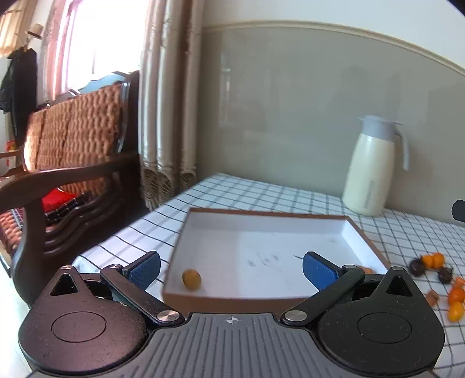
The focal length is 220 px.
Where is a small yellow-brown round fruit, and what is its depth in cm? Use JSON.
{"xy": [191, 279], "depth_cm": 27.0}
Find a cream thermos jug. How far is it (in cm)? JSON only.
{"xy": [370, 169], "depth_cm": 47.9}
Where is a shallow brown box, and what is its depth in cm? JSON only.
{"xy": [247, 304], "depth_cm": 22.4}
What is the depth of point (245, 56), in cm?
61.0
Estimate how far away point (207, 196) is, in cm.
58.0
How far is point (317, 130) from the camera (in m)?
0.612
